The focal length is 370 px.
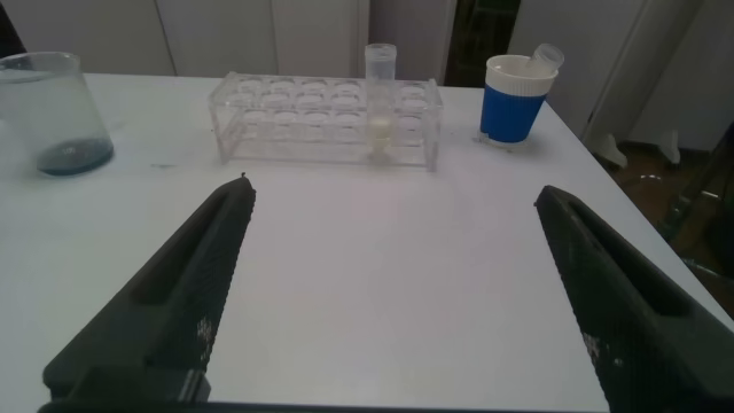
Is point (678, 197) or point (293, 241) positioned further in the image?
point (678, 197)

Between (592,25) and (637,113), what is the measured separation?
2.098 feet

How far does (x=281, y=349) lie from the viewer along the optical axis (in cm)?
24.8

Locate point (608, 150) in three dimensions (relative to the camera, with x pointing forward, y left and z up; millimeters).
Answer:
(1695, -1119, 275)

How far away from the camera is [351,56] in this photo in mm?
1073

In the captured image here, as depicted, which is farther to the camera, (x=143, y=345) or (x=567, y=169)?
(x=567, y=169)

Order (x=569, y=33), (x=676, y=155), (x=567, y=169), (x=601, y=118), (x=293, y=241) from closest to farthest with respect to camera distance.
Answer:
(x=293, y=241)
(x=567, y=169)
(x=569, y=33)
(x=601, y=118)
(x=676, y=155)

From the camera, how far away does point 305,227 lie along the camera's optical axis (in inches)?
13.30

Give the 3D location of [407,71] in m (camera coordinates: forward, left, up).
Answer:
(1.258, -0.146, 0.470)

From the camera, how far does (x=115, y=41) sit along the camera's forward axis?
4.079ft

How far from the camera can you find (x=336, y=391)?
227 millimetres

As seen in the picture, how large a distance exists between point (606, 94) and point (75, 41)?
6.247 feet

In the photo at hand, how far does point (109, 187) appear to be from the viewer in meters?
0.375

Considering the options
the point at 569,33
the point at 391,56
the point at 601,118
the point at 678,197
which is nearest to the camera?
the point at 391,56

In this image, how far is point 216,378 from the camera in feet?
0.761

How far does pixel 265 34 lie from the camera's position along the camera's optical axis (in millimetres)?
1293

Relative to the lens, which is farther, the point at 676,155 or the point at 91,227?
the point at 676,155

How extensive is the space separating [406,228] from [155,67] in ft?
4.624

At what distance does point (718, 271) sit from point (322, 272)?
5.018 ft

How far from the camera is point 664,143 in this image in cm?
178.9

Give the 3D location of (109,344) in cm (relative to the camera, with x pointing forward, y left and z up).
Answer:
(6.6, 4.6, -2.4)

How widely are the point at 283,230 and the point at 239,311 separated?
88 mm

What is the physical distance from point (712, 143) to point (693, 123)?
151mm
